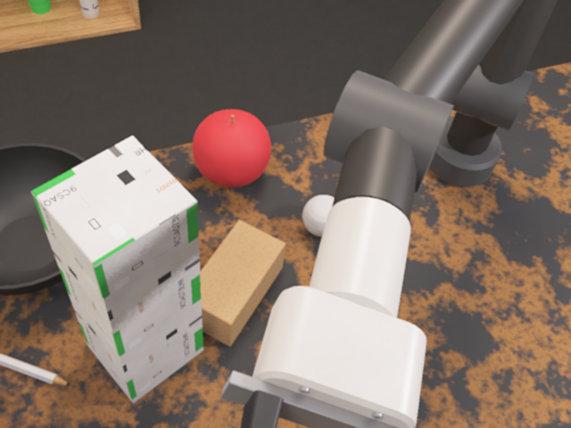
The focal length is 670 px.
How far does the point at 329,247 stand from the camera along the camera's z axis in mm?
340

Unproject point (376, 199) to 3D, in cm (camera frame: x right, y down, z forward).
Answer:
(4.7, -0.8, 35.2)

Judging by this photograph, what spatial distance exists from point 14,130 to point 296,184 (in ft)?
4.45

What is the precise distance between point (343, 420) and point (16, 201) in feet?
1.49

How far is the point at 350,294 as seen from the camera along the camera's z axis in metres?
0.32

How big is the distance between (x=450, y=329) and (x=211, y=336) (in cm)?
21.3

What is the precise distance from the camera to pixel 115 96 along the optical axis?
1.91 m

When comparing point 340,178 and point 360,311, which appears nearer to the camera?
point 360,311

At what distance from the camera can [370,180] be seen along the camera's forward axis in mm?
360

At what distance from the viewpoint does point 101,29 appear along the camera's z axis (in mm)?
2049

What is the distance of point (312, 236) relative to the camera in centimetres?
65.1

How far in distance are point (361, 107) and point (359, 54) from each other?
1778 mm

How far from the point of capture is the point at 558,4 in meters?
2.34

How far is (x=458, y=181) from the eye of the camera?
693 mm

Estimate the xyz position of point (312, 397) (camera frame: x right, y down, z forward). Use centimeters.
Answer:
(1.2, 8.0, 29.5)

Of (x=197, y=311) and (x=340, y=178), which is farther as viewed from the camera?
(x=197, y=311)

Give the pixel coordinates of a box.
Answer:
[238, 280]

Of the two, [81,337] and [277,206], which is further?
[277,206]
